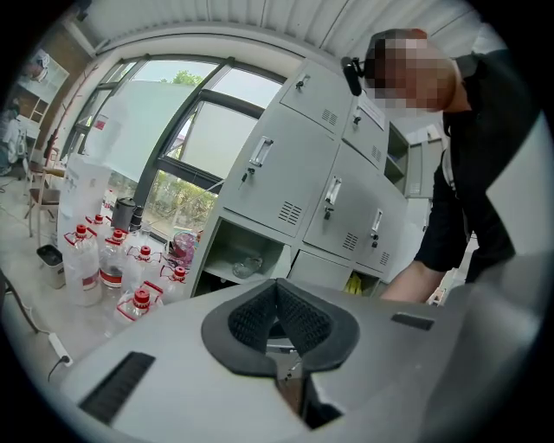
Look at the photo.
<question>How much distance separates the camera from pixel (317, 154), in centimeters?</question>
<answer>44.8</answer>
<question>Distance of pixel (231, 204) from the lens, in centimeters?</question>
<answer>39.8</answer>
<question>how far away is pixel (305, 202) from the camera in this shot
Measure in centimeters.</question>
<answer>44.9</answer>
